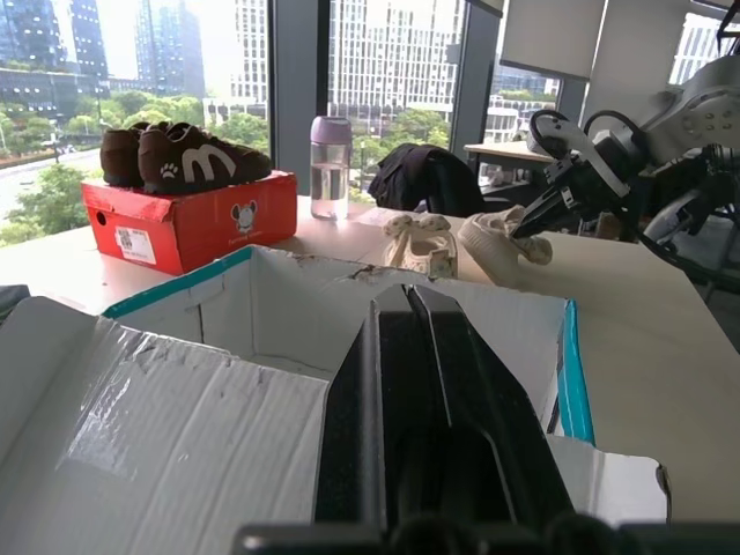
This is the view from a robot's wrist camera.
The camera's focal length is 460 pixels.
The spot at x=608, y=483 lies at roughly 11.0 cm from the camera.
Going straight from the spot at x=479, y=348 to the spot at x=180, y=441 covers 9.1 cm.
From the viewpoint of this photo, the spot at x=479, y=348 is 7.0 cm away.
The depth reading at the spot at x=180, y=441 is 12.1 cm.
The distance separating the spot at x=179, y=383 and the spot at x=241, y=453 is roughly 3.3 cm.
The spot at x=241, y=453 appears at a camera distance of 11.4 cm.
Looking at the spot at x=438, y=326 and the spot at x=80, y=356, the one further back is the spot at x=80, y=356.
